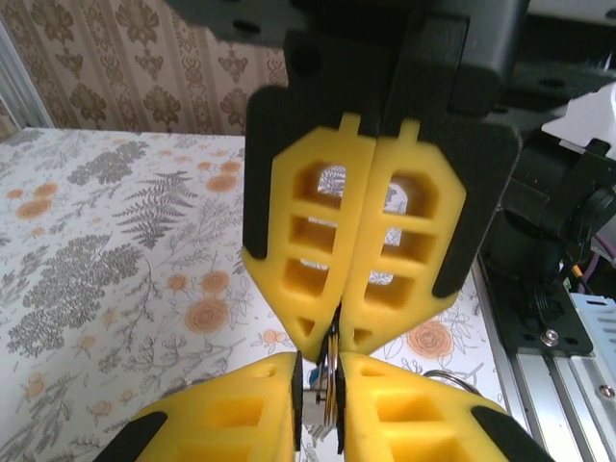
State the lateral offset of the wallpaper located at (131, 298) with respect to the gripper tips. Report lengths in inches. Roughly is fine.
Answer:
7 in to the left
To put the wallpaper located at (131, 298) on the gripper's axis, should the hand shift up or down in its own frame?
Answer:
Down
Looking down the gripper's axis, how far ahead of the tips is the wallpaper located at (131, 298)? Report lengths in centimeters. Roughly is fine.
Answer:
Approx. 23 cm
